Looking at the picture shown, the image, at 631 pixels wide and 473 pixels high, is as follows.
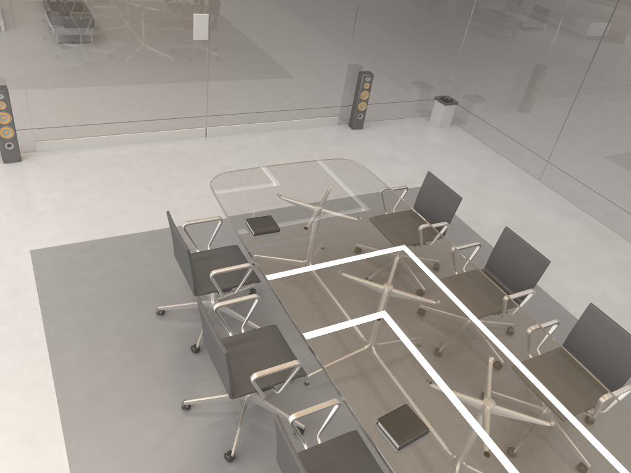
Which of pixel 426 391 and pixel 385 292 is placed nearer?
pixel 426 391

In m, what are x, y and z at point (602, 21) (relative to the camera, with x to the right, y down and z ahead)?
(2.85, -2.13, 5.41)

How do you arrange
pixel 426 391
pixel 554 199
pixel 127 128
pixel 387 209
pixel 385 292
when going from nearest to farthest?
1. pixel 426 391
2. pixel 385 292
3. pixel 387 209
4. pixel 127 128
5. pixel 554 199

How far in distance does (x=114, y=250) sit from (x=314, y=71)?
127 inches

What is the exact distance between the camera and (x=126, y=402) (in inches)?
127

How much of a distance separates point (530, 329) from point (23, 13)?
15.3 feet

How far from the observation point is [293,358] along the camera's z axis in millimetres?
3125

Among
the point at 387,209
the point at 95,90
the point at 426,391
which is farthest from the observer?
the point at 95,90

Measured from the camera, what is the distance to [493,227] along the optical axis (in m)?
5.41

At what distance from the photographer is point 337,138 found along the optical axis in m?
6.55

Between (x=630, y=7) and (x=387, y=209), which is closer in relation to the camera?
(x=387, y=209)

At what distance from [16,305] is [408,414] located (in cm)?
276

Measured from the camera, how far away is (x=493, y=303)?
10.9 feet

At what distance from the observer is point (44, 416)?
308 cm

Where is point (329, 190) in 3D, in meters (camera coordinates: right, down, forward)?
(0.11, -0.35, 4.12)

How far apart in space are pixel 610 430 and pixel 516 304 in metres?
0.88

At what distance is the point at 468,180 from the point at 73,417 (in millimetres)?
4675

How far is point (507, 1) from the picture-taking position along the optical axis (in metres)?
6.37

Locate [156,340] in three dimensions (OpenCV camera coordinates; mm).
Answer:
(-1054, 694, 3629)

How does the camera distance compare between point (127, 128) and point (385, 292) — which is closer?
point (385, 292)

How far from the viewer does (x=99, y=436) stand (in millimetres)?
3019

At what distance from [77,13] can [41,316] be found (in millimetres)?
2755

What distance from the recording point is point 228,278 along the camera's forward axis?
11.8 feet
